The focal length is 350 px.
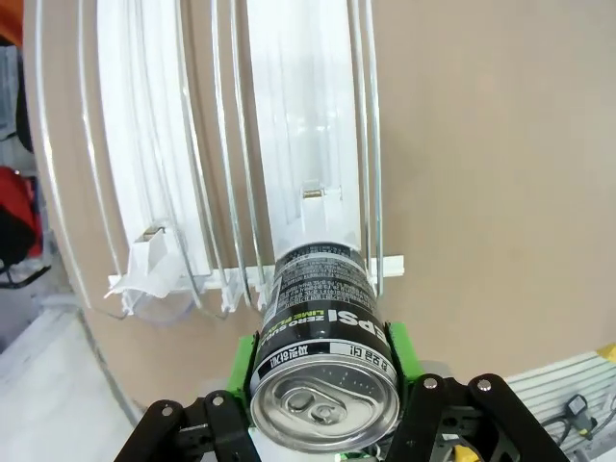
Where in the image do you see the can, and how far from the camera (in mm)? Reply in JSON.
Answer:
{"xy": [322, 289], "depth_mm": 138}

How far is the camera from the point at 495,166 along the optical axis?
0.237 m

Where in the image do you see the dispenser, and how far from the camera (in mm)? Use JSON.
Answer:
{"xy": [298, 143], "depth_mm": 226}

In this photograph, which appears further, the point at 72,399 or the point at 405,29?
the point at 72,399

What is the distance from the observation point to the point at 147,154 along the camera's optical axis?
0.753 ft

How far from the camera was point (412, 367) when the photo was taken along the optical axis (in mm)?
115

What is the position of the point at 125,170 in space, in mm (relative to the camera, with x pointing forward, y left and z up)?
(233, 136, 49)

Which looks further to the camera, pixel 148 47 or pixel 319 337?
pixel 148 47

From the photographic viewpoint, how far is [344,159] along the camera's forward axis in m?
0.231

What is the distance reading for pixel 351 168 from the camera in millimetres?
233

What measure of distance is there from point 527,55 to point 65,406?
5.772ft

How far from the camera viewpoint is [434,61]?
21.0 cm

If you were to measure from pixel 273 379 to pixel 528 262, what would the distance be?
264 mm

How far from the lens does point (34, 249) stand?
1047mm

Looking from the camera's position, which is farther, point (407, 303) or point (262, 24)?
point (407, 303)

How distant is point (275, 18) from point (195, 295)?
21.5cm

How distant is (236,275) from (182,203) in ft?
0.228

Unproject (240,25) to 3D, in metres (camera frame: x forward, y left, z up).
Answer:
(0.197, 0.045, 0.138)

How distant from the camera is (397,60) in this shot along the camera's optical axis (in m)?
0.211
